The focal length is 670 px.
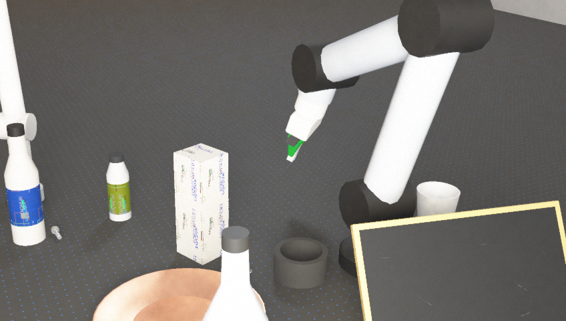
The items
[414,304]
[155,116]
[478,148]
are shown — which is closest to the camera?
[414,304]

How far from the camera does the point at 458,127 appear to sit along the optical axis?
198.6 centimetres

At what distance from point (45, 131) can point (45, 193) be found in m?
0.423

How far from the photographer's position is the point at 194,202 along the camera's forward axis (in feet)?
3.888

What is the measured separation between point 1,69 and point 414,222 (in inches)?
33.51

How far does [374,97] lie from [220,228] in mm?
1150

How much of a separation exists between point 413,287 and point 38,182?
0.723 m

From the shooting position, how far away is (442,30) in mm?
908

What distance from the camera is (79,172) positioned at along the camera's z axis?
1.598 meters

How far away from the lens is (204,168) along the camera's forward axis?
115.5 cm

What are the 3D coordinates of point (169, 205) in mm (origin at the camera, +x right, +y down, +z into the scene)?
(-245, 98, 1445)

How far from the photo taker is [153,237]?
1.313m

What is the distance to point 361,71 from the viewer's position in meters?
1.168

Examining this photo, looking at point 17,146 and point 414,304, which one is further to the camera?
point 17,146

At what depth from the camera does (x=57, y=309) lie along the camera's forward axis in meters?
1.082

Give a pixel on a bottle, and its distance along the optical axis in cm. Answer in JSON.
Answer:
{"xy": [118, 188], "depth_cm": 134.3}

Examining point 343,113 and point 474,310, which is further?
point 343,113

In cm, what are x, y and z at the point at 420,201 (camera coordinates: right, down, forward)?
(27.0, 8.0, 130.3)

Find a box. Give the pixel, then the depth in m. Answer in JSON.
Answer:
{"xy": [201, 201], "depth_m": 1.171}
